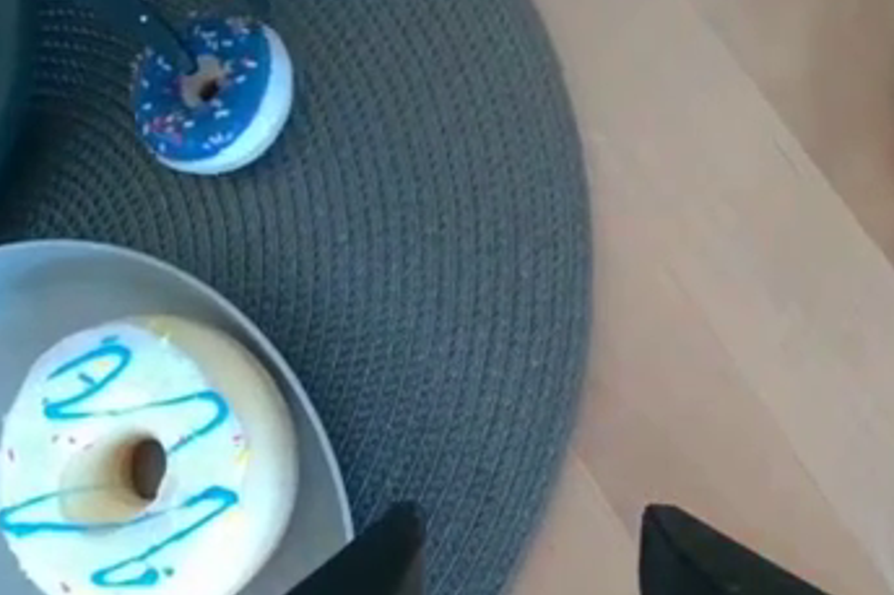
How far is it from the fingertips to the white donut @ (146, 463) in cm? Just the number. 15.8
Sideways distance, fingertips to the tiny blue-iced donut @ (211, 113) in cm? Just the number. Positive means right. -8.4
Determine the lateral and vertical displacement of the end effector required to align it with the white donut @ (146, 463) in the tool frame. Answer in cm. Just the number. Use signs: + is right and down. [-9.9, 3.9]
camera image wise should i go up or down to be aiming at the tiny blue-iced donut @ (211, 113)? up
